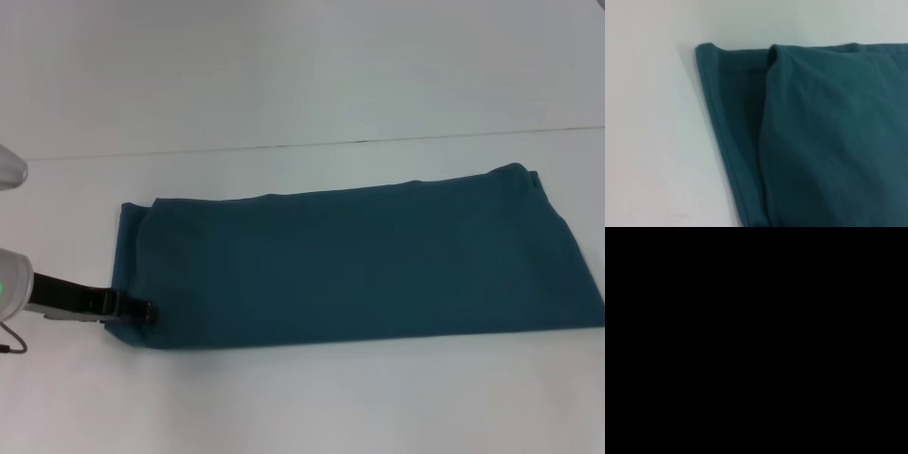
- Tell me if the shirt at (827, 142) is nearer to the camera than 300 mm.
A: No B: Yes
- B: Yes
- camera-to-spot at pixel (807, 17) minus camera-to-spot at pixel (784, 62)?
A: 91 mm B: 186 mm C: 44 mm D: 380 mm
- A: 91 mm
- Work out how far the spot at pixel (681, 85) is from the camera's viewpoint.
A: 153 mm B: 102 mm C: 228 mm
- C: 228 mm
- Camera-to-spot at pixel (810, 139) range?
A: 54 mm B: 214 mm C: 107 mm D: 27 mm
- B: 214 mm
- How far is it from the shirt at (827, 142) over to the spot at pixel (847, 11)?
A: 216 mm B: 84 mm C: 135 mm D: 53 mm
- A: 216 mm
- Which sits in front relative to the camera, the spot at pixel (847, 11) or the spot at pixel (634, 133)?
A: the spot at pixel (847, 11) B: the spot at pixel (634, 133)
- B: the spot at pixel (634, 133)
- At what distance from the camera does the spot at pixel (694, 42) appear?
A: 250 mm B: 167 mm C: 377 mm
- A: 250 mm
